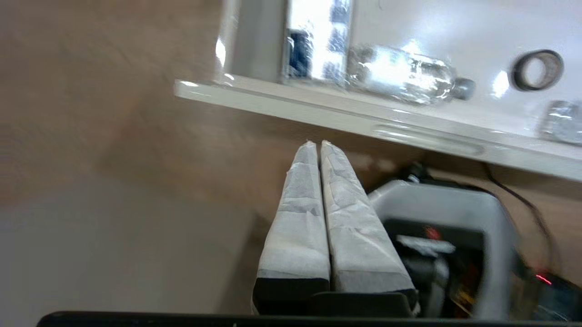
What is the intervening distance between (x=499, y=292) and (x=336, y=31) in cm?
76.4

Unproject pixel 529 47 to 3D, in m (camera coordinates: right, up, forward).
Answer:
(0.394, 0.201, 0.492)

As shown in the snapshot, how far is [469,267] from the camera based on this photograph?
766mm

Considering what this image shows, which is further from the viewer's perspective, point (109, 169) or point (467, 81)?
point (109, 169)

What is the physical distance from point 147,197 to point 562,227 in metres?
1.33

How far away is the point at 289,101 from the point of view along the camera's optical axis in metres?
0.32

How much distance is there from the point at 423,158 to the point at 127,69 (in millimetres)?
957

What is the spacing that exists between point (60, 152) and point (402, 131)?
3.630 feet

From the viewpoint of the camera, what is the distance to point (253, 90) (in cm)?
34.4

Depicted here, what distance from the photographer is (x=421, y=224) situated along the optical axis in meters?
0.72

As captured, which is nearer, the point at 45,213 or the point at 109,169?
the point at 45,213

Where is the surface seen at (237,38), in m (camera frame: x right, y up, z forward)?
(-0.069, 0.161, 0.366)

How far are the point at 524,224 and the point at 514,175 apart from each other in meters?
0.18

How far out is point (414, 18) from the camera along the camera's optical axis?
488 mm

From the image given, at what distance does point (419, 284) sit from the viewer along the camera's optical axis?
779mm

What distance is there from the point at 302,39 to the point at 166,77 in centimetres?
59.7

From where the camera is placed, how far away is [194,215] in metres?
0.86

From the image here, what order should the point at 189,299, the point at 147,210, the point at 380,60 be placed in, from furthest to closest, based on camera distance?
the point at 147,210 > the point at 189,299 > the point at 380,60

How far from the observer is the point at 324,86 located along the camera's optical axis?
501 mm

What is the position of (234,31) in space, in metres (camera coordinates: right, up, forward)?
(-0.070, 0.164, 0.354)

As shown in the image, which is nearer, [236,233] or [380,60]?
[380,60]

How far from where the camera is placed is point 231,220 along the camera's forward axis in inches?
35.56

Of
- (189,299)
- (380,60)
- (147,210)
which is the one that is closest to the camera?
(380,60)
